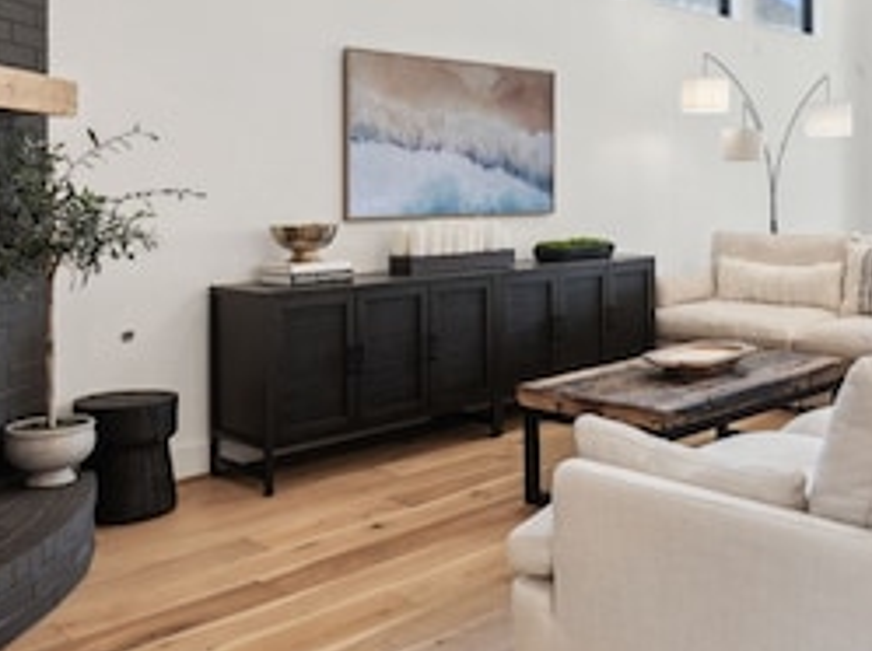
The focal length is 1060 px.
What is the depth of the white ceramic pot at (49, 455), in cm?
336.7
